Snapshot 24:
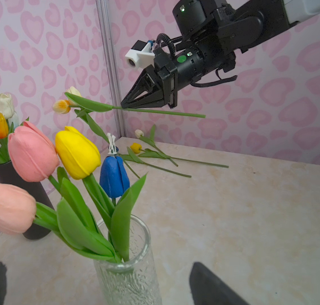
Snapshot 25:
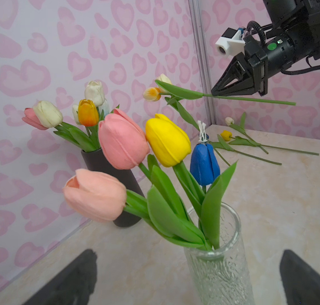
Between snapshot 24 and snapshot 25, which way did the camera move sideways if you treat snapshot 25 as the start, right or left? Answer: right
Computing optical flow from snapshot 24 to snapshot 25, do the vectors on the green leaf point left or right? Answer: right
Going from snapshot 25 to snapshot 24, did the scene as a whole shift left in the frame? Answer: yes
